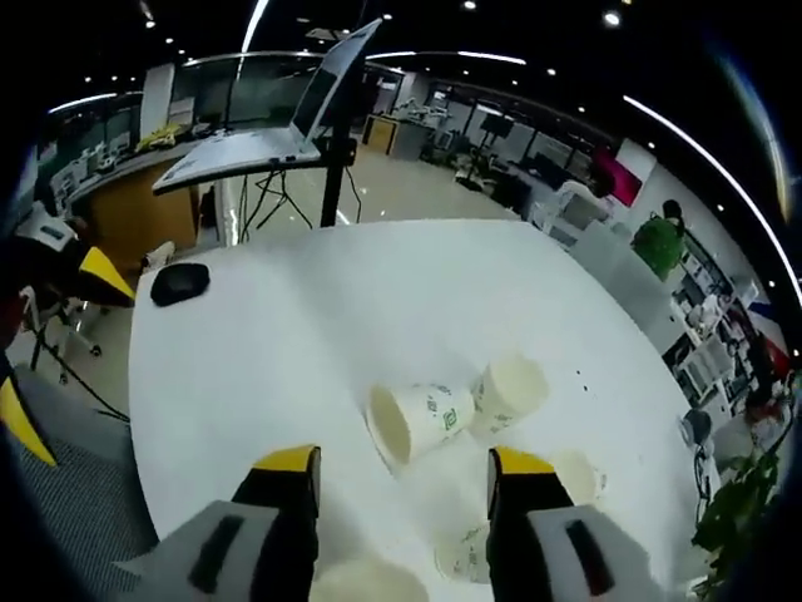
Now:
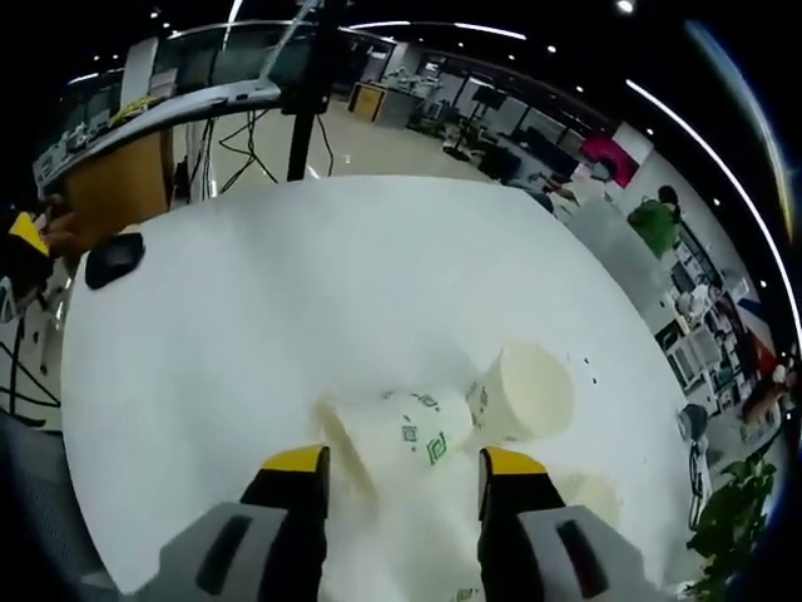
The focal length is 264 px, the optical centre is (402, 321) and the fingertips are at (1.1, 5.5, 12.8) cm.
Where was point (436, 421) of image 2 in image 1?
[449, 402]
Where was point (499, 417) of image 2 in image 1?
[492, 402]
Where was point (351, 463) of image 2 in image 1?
[388, 432]
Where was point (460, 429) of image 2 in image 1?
[466, 411]
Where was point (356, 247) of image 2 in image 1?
[387, 283]
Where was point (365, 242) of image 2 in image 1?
[394, 279]
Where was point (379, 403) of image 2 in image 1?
[410, 390]
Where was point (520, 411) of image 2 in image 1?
[505, 394]
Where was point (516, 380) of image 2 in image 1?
[503, 377]
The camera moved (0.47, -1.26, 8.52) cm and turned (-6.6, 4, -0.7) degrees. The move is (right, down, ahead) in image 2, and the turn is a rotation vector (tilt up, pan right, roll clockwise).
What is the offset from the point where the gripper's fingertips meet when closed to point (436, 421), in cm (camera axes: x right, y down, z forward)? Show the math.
In image 1: (449, 402)
Lens distortion: small
Without the rotation = (449, 402) rotated by (6.6, -4, 0.7) degrees = (428, 370)
Disparity in y = 370 − 421 = -51 px
Pixels from centre = 370 − 321 = 49 px
Depth = (focal length × move down − pixels from centre × move ahead) / disparity = (264 × (-1.26) − 49 × 8.52) / (-51) = (-332.64 − 417.48) / (-51) = -750.12 / (-51) = 14.7 cm
Right of the camera ≈ 2.0 cm
Down from the camera ≈ 5.9 cm
From the fingertips = (right, down, depth) − fingertips = (2.0, 5.9, 14.7) − (1.1, 5.5, 12.8) = (0.9, 0.4, 1.9) cm
If I closed now, would that point be between the fingertips? no
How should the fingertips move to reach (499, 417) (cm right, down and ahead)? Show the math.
In image 1: (492, 402)
Lens distortion: small
Without the rotation = (492, 402) rotated by (6.6, -4, 0.7) degrees = (469, 369)
Disparity in y = 369 − 417 = -48 px
Pixels from centre = 369 − 321 = 48 px
Depth = (focal length × move down − pixels from centre × move ahead) / disparity = (264 × (-1.26) − 48 × 8.52) / (-48) = (-332.64 − 408.96) / (-48) = -741.6 / (-48) = 15.5 cm
Right of the camera ≈ 6.3 cm
Down from the camera ≈ 6.2 cm
From the fingertips = (right, down, depth) − fingertips = (6.3, 6.2, 15.5) − (1.1, 5.5, 12.8) = (5.2, 0.7, 2.7) cm
If I closed now, would that point be between the fingertips? no
